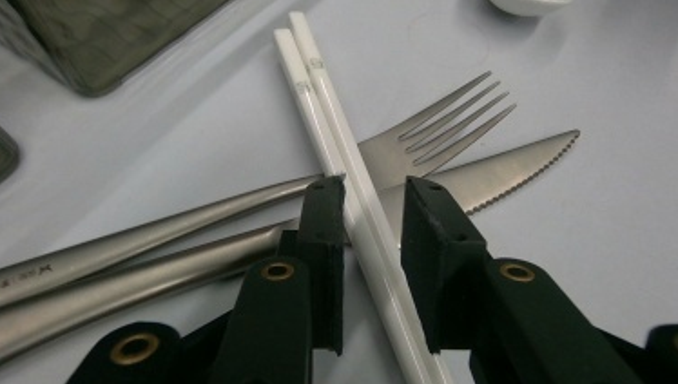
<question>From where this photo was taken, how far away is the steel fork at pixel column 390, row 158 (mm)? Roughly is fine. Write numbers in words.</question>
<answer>One hundred forty-six millimetres.</answer>
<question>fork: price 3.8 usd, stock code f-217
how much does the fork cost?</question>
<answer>the fork costs 3.8 usd.</answer>
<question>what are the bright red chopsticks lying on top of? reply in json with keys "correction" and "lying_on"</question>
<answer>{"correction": "the chopsticks are white, not bright red", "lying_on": "a fork and a knife"}</answer>
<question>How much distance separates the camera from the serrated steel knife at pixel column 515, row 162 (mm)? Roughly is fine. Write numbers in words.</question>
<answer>One hundred forty-nine millimetres.</answer>
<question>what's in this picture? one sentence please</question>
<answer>a black gripper is reaching over a pair of white chopsticks that lie across a metal fork and a serrated knife on a pale surface.</answer>
